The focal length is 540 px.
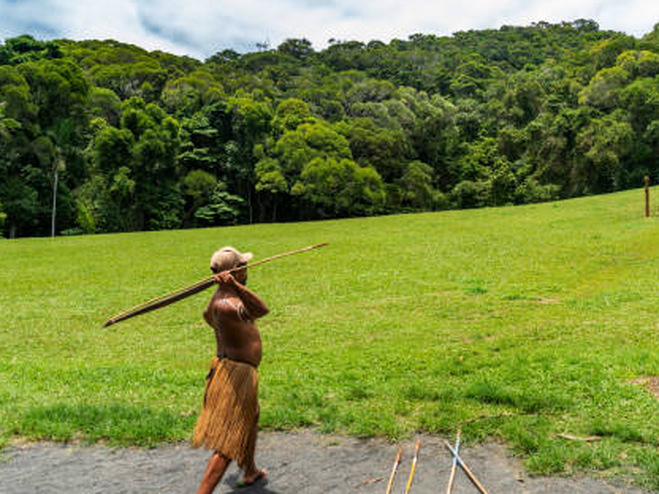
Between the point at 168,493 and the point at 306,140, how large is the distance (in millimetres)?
43185

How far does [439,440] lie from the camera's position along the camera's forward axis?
18.3 feet

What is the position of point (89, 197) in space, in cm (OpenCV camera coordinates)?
(-2198, -458, 4876)

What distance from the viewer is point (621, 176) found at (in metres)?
50.1

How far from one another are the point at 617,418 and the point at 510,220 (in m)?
23.8

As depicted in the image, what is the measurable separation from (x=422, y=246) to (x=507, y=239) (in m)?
3.45

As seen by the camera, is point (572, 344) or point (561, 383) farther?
point (572, 344)

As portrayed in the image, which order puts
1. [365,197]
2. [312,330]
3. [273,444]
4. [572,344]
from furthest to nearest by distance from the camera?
[365,197] → [312,330] → [572,344] → [273,444]

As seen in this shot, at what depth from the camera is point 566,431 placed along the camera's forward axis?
18.3 ft

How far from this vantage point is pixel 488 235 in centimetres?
2371

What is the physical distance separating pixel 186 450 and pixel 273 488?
52.2 inches

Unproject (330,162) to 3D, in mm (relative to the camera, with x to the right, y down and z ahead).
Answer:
(32, -6989, 44403)

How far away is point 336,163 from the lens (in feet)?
146

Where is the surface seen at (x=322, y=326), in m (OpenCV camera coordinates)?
(-0.15, 1.63, 11.07)

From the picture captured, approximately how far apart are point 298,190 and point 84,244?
65.5 ft

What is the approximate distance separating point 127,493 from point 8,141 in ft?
152

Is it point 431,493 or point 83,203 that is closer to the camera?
point 431,493

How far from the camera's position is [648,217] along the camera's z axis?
24.1 meters

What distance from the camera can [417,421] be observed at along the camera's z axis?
19.8ft

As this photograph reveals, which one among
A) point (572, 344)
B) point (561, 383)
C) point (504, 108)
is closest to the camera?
point (561, 383)

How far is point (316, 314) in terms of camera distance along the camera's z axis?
482 inches

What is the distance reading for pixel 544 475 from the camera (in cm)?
478

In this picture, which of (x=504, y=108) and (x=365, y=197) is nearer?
(x=365, y=197)
